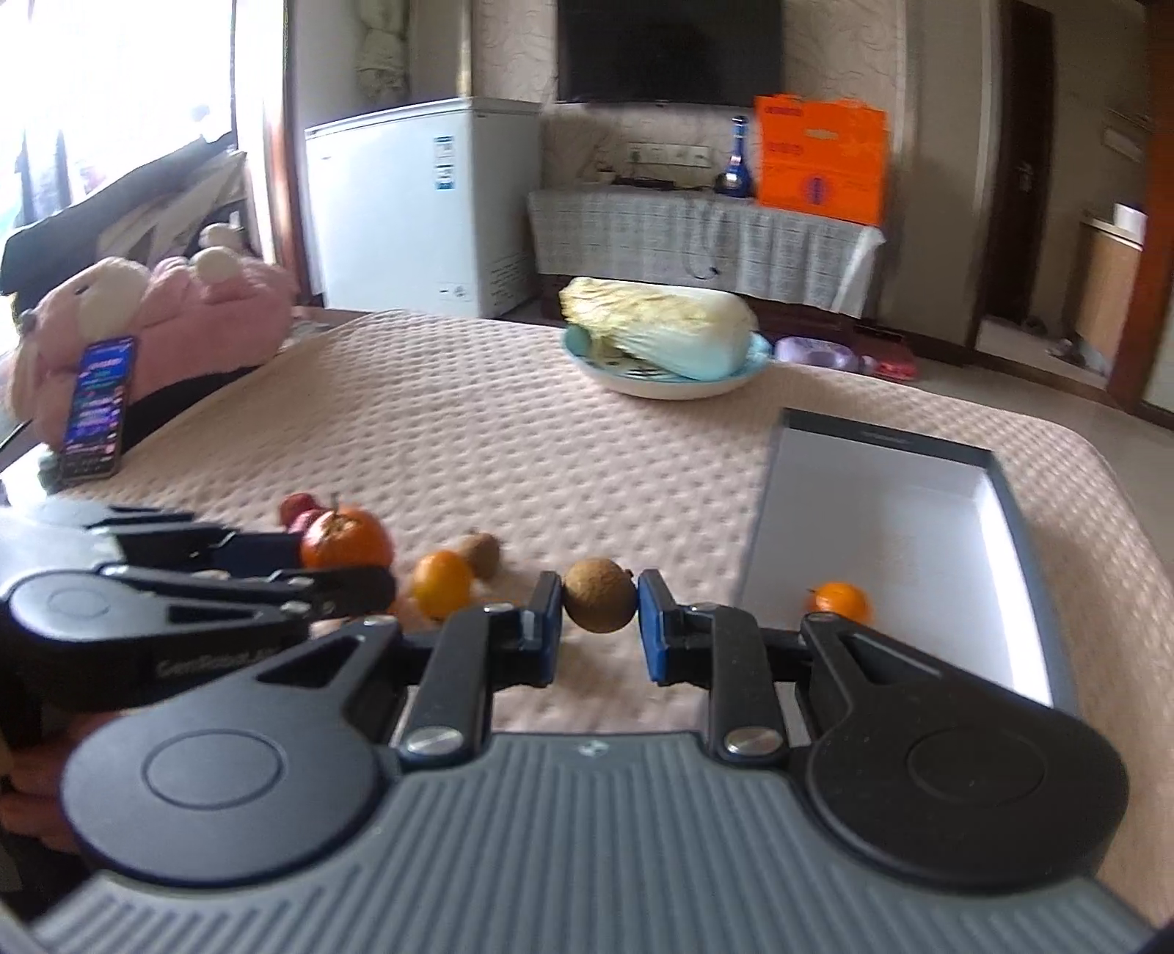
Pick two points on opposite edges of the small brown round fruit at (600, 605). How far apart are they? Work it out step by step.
Real size ≈ 2.0 cm
Edges: (600, 558), (600, 632)
Apparent size = 632 − 558 = 74 px
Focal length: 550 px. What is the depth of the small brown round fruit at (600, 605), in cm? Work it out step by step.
Depth = focal length × real size ÷ apparent size = 550 × 2.0 ÷ 74 = 14.9 cm
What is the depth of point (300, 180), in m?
1.96
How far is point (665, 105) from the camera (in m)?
1.87
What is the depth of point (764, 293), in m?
1.71
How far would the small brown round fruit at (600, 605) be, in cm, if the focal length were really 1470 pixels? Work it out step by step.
Depth = focal length × real size ÷ apparent size = 1470 × 2.0 ÷ 74 = 39.7 cm
